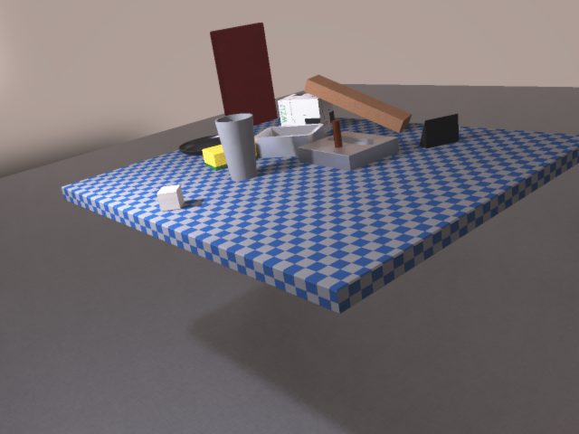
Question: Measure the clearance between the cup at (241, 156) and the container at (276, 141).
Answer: around 9.0 cm

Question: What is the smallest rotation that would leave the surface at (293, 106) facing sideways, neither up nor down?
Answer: around 0°

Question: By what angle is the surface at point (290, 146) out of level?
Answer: around 90°

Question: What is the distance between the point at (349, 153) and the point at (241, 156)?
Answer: around 18.9 cm

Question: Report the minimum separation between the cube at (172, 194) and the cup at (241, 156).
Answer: around 11.4 cm

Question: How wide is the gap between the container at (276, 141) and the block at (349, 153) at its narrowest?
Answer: around 0.8 cm

